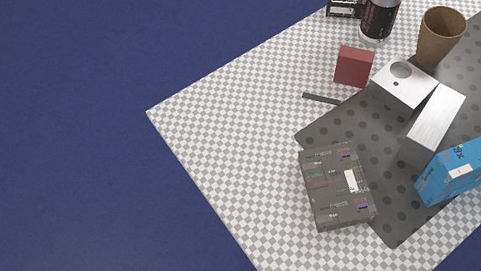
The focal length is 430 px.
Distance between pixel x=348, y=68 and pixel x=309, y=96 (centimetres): 8.9
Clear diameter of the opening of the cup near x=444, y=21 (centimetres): 7.5
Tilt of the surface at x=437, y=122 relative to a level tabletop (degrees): 0
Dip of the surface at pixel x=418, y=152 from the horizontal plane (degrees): 90
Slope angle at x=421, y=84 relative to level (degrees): 0
